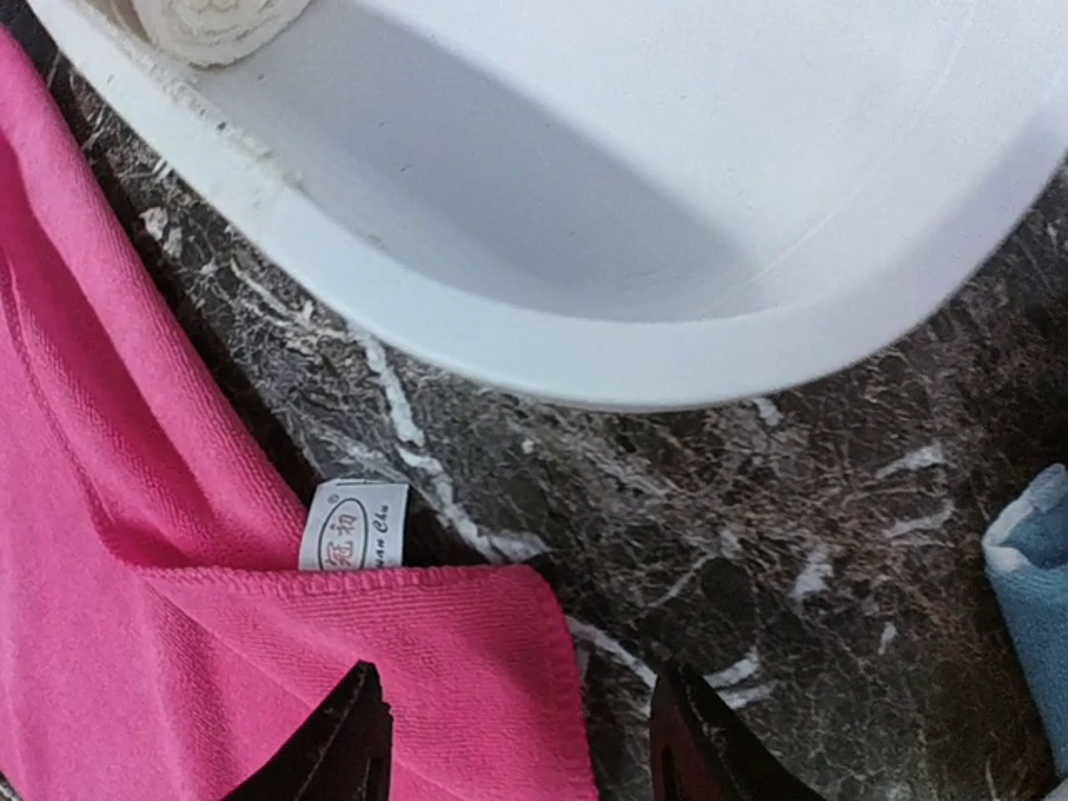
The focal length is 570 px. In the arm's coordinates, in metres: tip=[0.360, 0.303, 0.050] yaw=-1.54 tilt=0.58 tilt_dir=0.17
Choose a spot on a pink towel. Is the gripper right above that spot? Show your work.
Pink towel: pixel (169, 646)
Where the gripper would land: (533, 644)
Error right in the picture: about -0.105 m
Error up in the picture: about -0.014 m
Picture right, in the arm's axes = (cos(yaw), sin(yaw)) = (cos(-1.54), sin(-1.54)) = (0.031, -1.000)
Picture up, in the arm's axes = (-sin(yaw), cos(yaw)) = (1.000, 0.031)
Move = error right * picture right + error up * picture up = -0.105 * (0.031, -1.000) + (-0.014) * (1.000, 0.031) = (-0.017, 0.105) m
New position = tip + move = (0.360, 0.303) + (-0.017, 0.105) = (0.343, 0.408) m
Distance to move = sqrt((-0.017)^2 + 0.105^2) = 0.106 m
Lined up (within 0.02 m)? 0.106 >= 0.02, so no
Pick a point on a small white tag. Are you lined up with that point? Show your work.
Small white tag: pixel (354, 529)
Where the gripper would land: (533, 644)
Error right in the picture: about -0.042 m
Error up in the picture: about 0.026 m
Picture right, in the arm's axes = (cos(yaw), sin(yaw)) = (cos(-1.54), sin(-1.54)) = (0.031, -1.000)
Picture up, in the arm's axes = (-sin(yaw), cos(yaw)) = (1.000, 0.031)
Move = error right * picture right + error up * picture up = -0.042 * (0.031, -1.000) + 0.026 * (1.000, 0.031) = (0.025, 0.043) m
New position = tip + move = (0.360, 0.303) + (0.025, 0.043) = (0.385, 0.346) m
Distance to move = sqrt(0.025^2 + 0.043^2) = 0.050 m
Lined up (within 0.02 m)? 0.050 >= 0.02, so no
